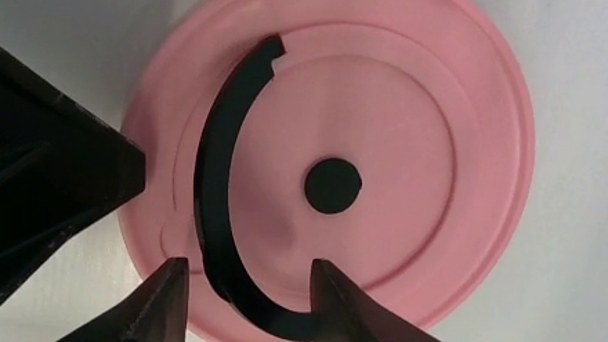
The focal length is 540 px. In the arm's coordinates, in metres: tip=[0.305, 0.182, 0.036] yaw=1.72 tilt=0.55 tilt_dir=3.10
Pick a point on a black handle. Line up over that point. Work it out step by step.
Black handle: at (212, 182)
Where the gripper would land: (247, 271)
Error right in the picture ≈ -0.008 m
Error up in the picture ≈ 0.025 m
Picture right, in the arm's axes = (cos(yaw), sin(yaw)) = (cos(1.72), sin(1.72)) = (-0.149, 0.989)
Picture up, in the arm's axes = (-sin(yaw), cos(yaw)) = (-0.989, -0.149)
Move = error right × picture right + error up × picture up = -0.008 × (-0.149, 0.989) + 0.025 × (-0.989, -0.149) = (-0.024, -0.012) m
Goal = tip + move = (0.305, 0.182) + (-0.024, -0.012) = (0.281, 0.170) m
Distance to move = √((-0.024)² + (-0.012)²) = 0.027 m
Already lined up (within 0.02 m)? 0.027 ≥ 0.02, so no
